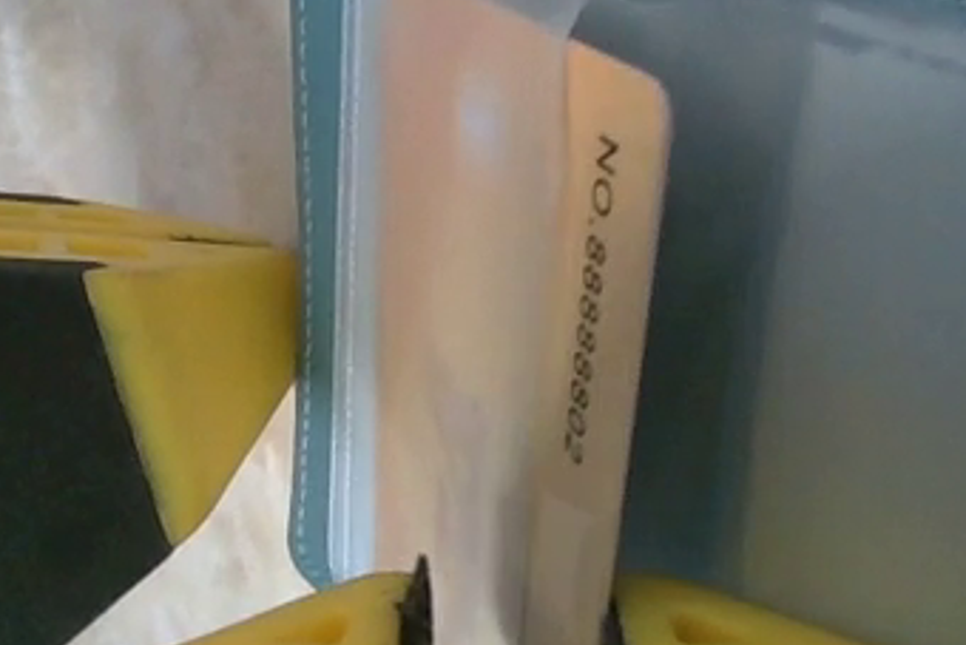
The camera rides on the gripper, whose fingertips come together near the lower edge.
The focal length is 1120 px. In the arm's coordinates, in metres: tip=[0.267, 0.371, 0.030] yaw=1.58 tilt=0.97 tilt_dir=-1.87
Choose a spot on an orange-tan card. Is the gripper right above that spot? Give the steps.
Orange-tan card: pixel (521, 143)
Where the gripper would land: (513, 627)
Offset right in the picture: about 0.002 m
Offset up in the picture: about 0.041 m
Picture right, in the arm's axes = (cos(yaw), sin(yaw)) = (cos(1.58), sin(1.58)) = (-0.009, 1.000)
Picture up, in the arm's axes = (-sin(yaw), cos(yaw)) = (-1.000, -0.009)
Move = offset right * picture right + offset up * picture up = 0.002 * (-0.009, 1.000) + 0.041 * (-1.000, -0.009) = (-0.041, 0.002) m
Goal = tip + move = (0.267, 0.371) + (-0.041, 0.002) = (0.226, 0.373) m
Length of the move = sqrt((-0.041)^2 + 0.002^2) = 0.041 m
Lined up (within 0.02 m)? 0.041 >= 0.02, so no
